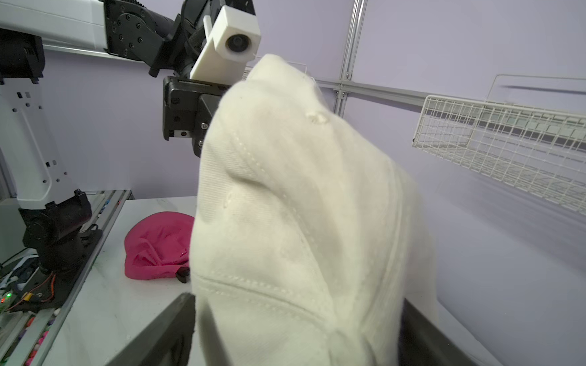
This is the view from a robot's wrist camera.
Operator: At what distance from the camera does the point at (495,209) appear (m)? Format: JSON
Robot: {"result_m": 0.441}
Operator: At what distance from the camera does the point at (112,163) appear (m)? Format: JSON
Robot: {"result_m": 0.690}
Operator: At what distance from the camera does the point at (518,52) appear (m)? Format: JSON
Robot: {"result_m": 0.387}
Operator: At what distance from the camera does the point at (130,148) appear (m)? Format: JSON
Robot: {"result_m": 0.690}
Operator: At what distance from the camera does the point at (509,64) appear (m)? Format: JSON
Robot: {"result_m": 0.398}
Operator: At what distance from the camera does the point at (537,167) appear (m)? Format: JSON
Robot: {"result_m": 0.384}
